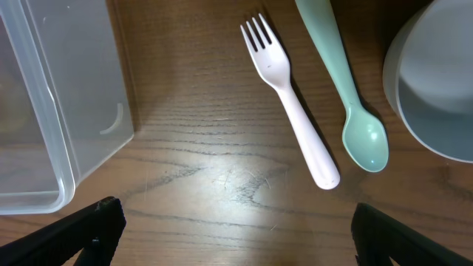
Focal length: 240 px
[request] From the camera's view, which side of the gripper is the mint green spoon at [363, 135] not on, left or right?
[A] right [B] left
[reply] B
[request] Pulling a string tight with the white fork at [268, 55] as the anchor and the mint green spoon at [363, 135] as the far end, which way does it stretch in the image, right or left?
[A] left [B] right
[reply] B
